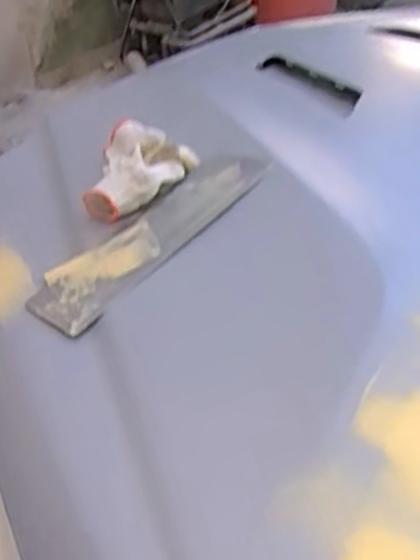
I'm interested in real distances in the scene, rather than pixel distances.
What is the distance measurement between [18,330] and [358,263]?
15.07 inches

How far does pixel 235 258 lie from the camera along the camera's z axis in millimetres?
766

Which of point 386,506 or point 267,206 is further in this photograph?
point 267,206

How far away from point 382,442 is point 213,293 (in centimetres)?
27.9

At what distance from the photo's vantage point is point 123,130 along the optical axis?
2.901 ft

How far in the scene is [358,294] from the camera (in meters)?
0.778

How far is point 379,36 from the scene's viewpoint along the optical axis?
124.6cm

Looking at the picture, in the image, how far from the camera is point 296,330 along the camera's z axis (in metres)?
0.781

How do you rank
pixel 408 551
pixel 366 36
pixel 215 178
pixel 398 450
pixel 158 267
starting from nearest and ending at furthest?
1. pixel 408 551
2. pixel 398 450
3. pixel 158 267
4. pixel 215 178
5. pixel 366 36

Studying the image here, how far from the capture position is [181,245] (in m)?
0.750

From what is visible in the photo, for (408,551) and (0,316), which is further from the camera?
(0,316)

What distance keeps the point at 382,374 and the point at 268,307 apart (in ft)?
0.721

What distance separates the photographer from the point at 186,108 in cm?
122.8

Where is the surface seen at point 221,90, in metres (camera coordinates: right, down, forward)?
(0.020, -0.340, 1.207)

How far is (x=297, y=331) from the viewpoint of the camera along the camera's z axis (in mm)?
781

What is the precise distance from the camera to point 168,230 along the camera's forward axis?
76.5 centimetres

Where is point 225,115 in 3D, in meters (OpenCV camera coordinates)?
(0.028, -0.302, 1.241)

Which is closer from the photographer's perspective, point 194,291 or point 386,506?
point 386,506

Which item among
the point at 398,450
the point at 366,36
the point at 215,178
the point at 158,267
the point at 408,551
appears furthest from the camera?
the point at 366,36

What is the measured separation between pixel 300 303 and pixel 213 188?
0.171m

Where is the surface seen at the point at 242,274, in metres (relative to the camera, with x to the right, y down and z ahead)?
(0.035, -0.007, 0.767)

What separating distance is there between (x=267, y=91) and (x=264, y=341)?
58.5 cm

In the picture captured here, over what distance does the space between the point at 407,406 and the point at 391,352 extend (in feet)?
0.160
